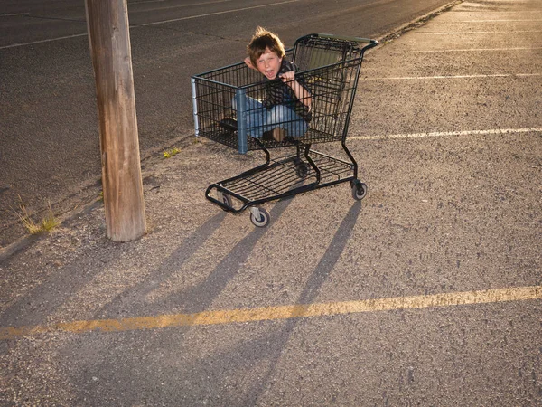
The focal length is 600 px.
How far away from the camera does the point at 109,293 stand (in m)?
4.14

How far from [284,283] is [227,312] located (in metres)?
0.52

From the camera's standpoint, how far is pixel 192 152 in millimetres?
6754

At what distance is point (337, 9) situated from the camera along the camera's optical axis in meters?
21.7

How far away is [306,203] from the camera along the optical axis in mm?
5504

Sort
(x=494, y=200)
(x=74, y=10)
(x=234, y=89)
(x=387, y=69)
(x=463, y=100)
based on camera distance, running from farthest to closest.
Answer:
(x=74, y=10)
(x=387, y=69)
(x=463, y=100)
(x=494, y=200)
(x=234, y=89)

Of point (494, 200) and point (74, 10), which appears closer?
point (494, 200)

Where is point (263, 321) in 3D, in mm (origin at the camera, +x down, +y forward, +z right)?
(749, 3840, -49)

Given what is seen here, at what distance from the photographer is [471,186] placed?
5.80 metres

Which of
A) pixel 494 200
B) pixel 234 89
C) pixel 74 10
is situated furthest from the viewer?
pixel 74 10

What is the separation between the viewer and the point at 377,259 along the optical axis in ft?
15.0

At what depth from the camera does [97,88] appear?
4.39 meters

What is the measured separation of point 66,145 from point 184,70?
4.21 metres

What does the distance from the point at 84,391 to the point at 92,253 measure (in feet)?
4.99

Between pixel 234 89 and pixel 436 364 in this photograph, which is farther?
pixel 234 89

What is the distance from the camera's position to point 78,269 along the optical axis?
442 cm

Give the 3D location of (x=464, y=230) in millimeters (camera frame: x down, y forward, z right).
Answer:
(220, 4980, 1597)

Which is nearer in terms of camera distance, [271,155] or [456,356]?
[456,356]

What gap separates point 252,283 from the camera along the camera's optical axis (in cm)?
427

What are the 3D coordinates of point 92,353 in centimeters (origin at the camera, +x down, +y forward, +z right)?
(88, 356, -105)

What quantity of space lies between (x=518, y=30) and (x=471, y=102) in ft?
32.1

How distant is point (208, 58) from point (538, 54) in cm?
691

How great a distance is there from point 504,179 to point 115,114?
379cm
